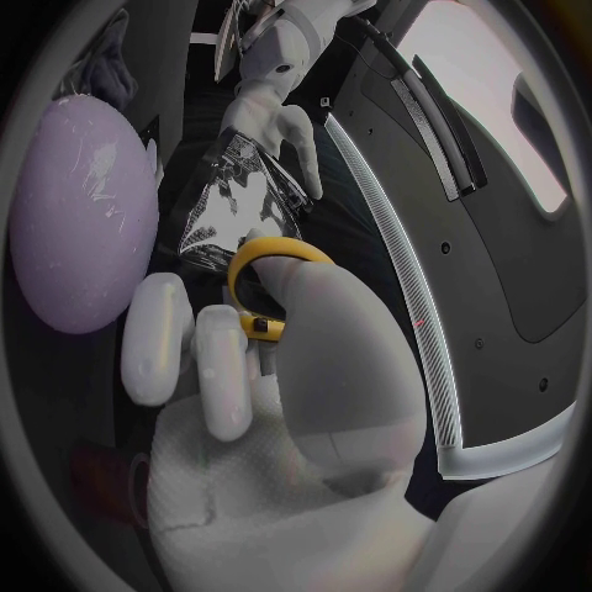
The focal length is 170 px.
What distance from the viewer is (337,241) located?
3.746ft

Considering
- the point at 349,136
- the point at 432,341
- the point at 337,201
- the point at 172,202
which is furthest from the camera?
the point at 349,136

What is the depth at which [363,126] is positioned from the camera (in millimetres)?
1525

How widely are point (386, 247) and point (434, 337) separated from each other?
0.783 m

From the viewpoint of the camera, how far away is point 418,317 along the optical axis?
3.720ft

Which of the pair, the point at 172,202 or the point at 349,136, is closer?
the point at 172,202

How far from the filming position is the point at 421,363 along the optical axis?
1052 mm

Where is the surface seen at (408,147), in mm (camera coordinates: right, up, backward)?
(1088, 1098, -1084)

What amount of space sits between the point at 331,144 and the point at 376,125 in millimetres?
697

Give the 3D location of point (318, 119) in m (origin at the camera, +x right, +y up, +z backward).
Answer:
(0.450, 2.321, -2.140)

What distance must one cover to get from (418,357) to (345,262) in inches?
34.11

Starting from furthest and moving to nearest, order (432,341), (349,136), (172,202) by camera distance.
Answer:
1. (349,136)
2. (432,341)
3. (172,202)

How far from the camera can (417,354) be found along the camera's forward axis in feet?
3.521

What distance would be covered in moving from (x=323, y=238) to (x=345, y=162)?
137.4 centimetres

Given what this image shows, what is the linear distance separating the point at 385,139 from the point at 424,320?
1.483m

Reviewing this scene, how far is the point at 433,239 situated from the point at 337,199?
34.16 inches

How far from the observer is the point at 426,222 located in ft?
3.481

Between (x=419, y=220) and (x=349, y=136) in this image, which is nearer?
(x=419, y=220)

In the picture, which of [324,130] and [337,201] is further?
[324,130]

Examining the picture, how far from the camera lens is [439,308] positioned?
98.3 cm

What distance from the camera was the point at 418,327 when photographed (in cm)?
112.7

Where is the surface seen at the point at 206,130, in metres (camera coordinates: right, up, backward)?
(-0.699, 1.090, -1.010)

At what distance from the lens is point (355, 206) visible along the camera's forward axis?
1463mm
